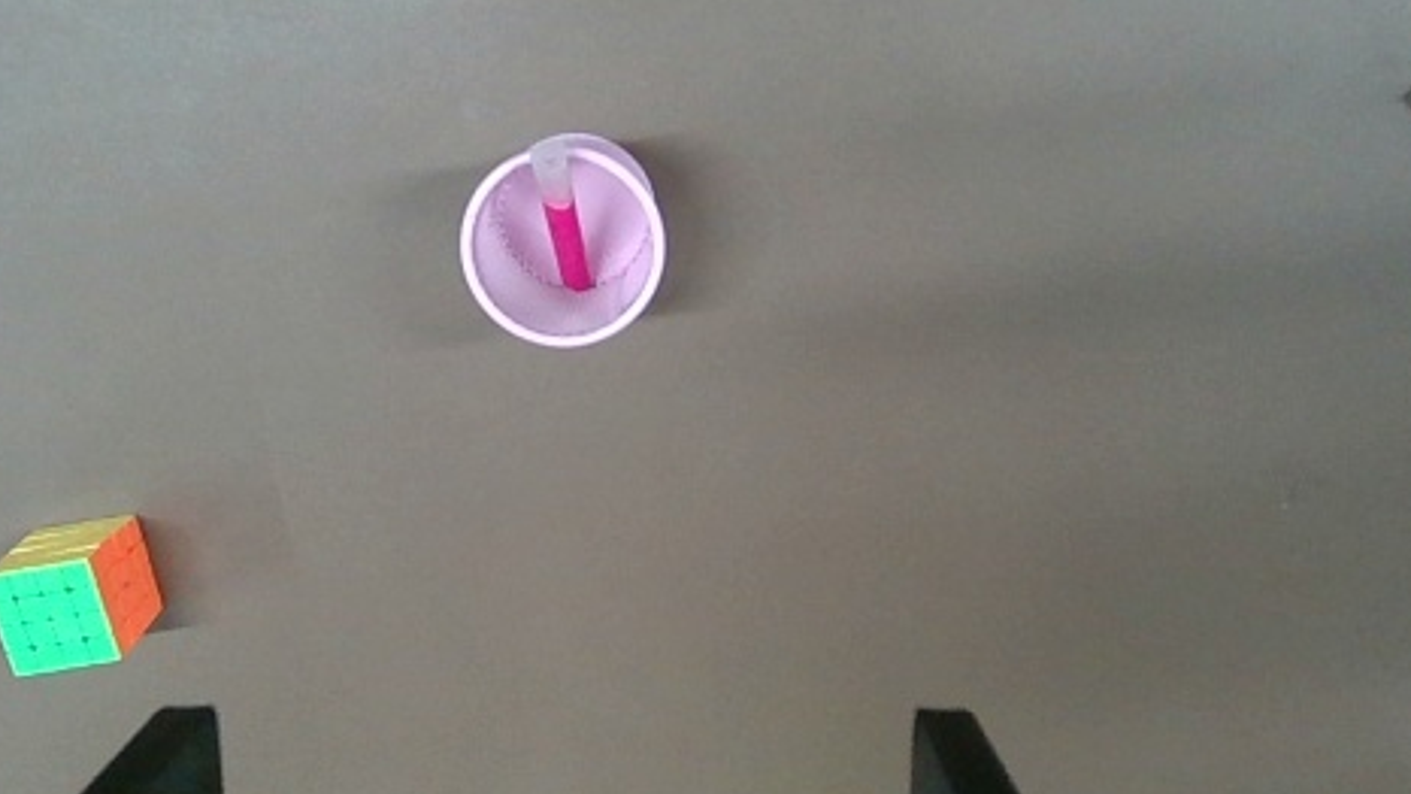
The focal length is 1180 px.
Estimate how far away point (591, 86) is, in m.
0.60
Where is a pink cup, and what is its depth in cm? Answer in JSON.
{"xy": [507, 256], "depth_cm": 58.9}
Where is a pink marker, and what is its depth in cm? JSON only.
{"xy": [549, 156], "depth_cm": 50.2}
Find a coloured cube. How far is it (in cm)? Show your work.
Location: (71, 598)
Opposite edges: (53, 529), (93, 665)
Apparent size = sqrt((93 - 53)**2 + (665 - 529)**2) = 142 px
True size ~ 7.9 cm
Distance = focal length * true size / apparent size = 1180 * 7.9 / 142 = 65.6 cm
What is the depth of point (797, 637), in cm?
67.4
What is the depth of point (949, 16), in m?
0.59
